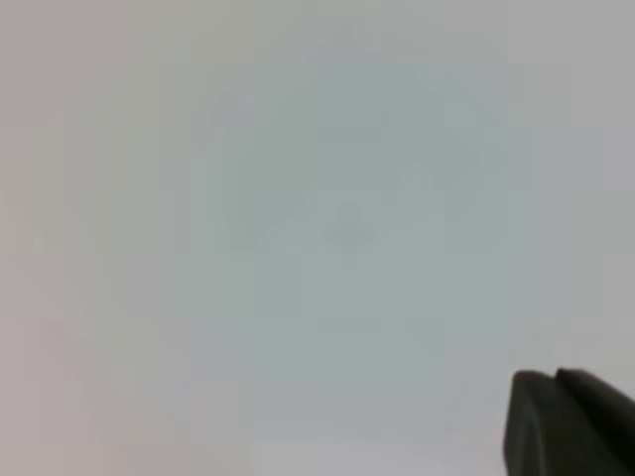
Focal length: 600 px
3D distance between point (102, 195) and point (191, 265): 6 centimetres
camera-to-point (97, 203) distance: 31 centimetres
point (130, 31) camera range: 29 centimetres
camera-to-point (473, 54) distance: 27 centimetres
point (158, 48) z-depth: 29 centimetres
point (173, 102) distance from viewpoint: 29 centimetres
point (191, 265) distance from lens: 31 centimetres
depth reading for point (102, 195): 31 centimetres
